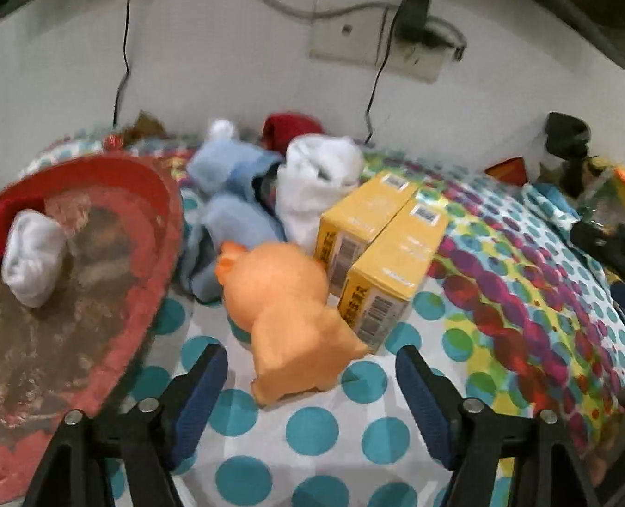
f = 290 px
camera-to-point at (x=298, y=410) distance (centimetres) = 11.9
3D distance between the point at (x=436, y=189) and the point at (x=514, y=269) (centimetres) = 13.4
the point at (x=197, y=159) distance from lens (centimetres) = 21.6
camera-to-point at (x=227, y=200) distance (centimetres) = 16.9
